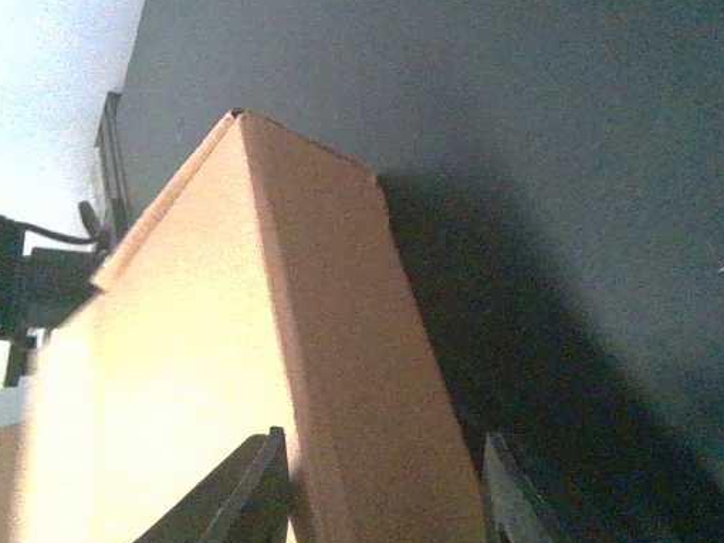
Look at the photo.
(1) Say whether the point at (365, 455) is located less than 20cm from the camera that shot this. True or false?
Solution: true
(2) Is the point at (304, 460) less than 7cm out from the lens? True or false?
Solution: false
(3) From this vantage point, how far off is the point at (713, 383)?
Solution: 9.1cm
